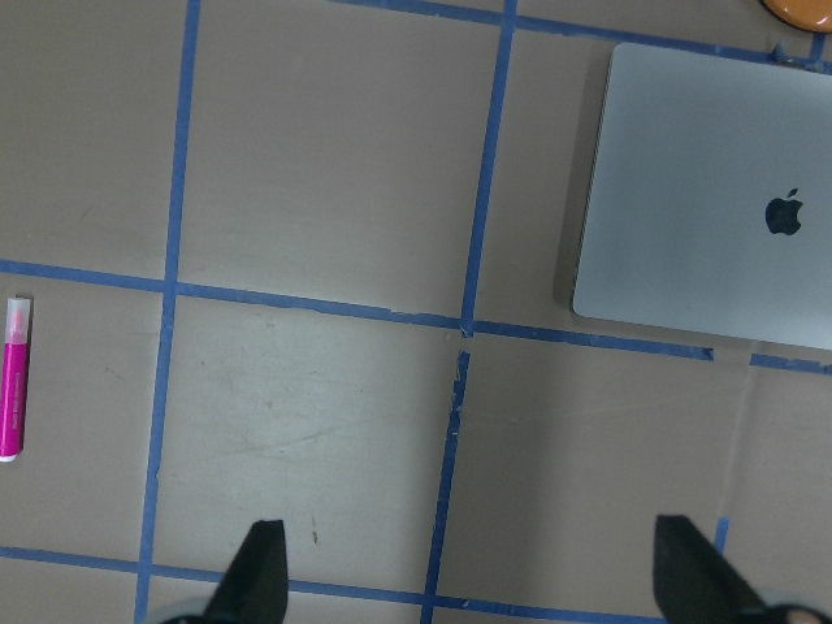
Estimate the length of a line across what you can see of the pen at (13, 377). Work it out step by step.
Physical size ≈ 13.4 cm
Endpoints: (9, 461), (18, 297)
Size in the image = √((18 - 9)² + (461 - 297)²) = 164 px
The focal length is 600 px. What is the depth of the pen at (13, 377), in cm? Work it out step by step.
Depth = focal length · physical size / size in the image = 600 · 13.4 / 164 = 49.0 cm
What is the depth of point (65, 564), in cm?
50.8
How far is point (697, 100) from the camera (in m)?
0.471
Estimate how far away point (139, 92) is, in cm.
46.8
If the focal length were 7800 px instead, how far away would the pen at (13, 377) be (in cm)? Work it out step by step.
Depth = focal length · physical size / size in the image = 7800 · 13.4 / 164 = 637.3 cm
